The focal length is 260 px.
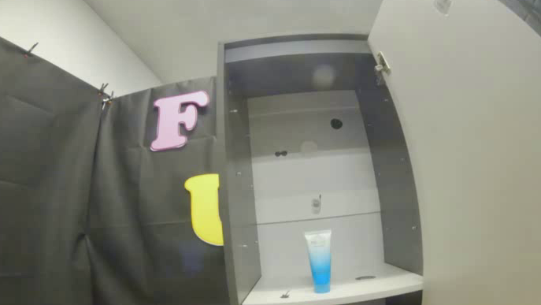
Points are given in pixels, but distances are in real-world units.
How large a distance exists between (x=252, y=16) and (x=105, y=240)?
2.324 meters

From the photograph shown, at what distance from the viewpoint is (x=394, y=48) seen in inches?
17.09

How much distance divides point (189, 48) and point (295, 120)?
2.205 metres

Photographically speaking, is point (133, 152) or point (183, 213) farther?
point (133, 152)

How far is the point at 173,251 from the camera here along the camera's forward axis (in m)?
0.897

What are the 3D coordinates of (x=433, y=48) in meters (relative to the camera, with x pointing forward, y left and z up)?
(0.305, -0.251, 0.202)

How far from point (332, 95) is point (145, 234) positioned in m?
0.970

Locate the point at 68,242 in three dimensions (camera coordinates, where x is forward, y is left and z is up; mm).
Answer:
(748, 861, -376)

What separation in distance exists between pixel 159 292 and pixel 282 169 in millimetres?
782

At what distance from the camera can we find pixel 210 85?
4.136 ft

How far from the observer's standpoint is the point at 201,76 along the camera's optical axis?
2.937 metres

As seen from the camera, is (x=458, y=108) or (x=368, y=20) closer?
(x=458, y=108)

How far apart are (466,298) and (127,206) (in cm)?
119.5

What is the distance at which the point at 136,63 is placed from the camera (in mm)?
2282

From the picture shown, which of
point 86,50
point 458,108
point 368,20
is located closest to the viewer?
point 458,108

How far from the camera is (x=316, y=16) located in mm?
2090

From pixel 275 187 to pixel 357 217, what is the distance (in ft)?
0.872

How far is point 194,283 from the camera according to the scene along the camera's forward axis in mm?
843

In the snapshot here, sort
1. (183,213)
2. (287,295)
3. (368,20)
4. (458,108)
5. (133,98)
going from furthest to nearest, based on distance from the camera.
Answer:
(368,20) → (133,98) → (183,213) → (287,295) → (458,108)

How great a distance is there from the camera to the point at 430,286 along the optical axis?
316mm

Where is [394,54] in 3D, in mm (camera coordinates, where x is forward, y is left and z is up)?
(440, -250, 241)

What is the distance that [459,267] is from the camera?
25.1 cm

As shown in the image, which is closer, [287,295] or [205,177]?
[287,295]
